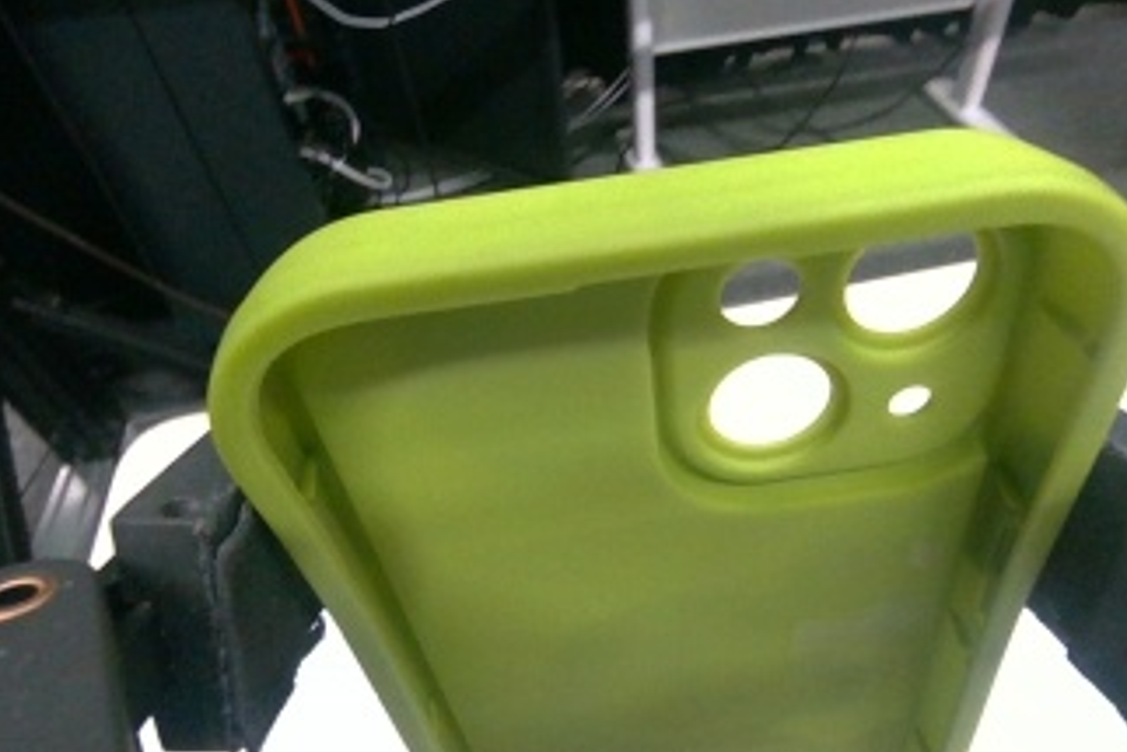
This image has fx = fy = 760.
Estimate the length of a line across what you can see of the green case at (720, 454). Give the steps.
Real size ≈ 7.6 cm
Edges: (225, 454), (1093, 454)
Size in pixels = 1093 − 225 = 868 px
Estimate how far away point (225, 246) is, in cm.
112.4
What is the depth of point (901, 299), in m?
0.382
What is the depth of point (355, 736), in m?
0.242
